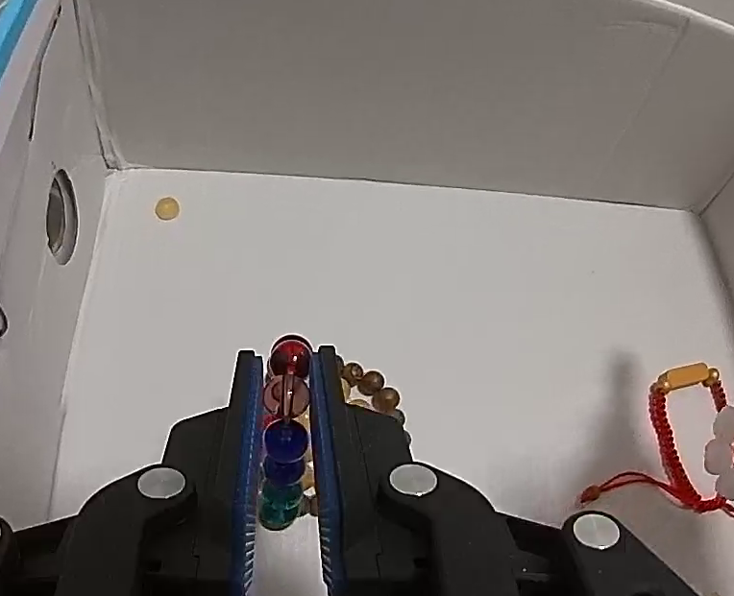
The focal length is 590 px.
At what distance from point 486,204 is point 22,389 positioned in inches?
8.42

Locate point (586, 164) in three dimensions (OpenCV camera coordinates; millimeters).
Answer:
(108, -62, 269)

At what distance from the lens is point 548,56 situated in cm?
21.1

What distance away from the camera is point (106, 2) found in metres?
0.168

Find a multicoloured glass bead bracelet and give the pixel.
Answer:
[282,445]

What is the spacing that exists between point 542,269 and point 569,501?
0.106m

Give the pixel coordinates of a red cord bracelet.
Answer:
(681, 436)

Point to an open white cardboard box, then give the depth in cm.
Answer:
(383, 61), 20.9 cm

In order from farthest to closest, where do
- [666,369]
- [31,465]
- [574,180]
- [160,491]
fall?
1. [574,180]
2. [666,369]
3. [31,465]
4. [160,491]

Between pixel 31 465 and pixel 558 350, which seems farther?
pixel 558 350

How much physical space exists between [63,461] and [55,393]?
0.082 feet

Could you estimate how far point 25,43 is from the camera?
0.412ft

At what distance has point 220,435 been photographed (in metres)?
0.089

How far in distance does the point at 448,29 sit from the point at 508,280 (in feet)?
0.370

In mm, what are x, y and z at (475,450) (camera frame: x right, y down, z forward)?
(42, 58, 217)

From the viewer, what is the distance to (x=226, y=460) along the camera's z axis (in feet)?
0.275

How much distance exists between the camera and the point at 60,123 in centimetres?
17.0

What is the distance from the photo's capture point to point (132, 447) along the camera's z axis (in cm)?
19.1

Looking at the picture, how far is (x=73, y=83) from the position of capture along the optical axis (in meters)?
0.177

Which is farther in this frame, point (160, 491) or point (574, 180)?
point (574, 180)
